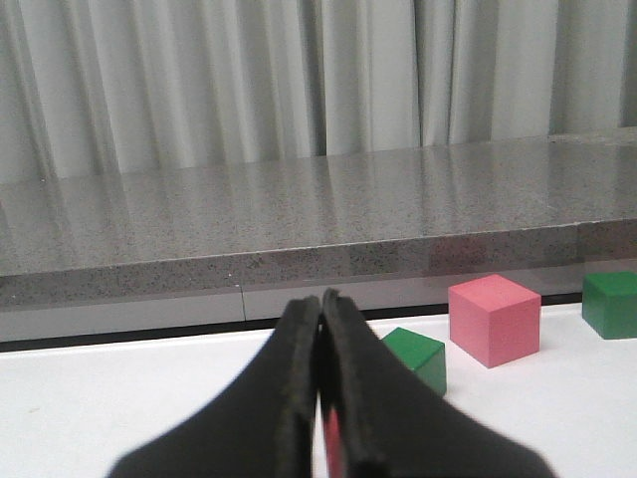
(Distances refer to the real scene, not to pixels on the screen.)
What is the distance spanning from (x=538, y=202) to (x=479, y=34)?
0.611m

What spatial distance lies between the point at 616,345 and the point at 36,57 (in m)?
1.184

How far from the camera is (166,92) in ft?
3.606

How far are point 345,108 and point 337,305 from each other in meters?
1.037

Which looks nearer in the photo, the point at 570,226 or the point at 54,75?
the point at 570,226

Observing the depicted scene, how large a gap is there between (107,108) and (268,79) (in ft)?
1.191

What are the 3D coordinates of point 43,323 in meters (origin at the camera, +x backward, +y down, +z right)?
(-0.575, 0.124, -0.322)

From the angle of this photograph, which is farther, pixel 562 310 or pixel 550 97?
pixel 550 97

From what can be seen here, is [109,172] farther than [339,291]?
Yes

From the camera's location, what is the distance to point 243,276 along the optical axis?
0.551m

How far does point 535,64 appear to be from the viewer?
1.092 m

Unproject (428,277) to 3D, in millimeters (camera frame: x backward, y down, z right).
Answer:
(-552, 68, 123)

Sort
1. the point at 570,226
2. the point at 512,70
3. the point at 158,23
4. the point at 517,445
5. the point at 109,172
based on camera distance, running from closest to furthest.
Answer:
the point at 517,445, the point at 570,226, the point at 158,23, the point at 512,70, the point at 109,172

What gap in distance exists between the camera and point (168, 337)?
581mm

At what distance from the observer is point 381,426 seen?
0.065 meters

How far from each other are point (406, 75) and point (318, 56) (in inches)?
7.91

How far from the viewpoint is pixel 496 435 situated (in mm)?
64

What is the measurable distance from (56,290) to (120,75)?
681mm

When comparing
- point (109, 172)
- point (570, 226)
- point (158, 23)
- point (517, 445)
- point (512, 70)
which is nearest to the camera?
point (517, 445)

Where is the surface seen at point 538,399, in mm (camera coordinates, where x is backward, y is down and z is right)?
(-411, 153, 184)

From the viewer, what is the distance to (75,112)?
1.137m

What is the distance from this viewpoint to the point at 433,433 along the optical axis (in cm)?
6.4

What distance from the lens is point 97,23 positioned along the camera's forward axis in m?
1.044
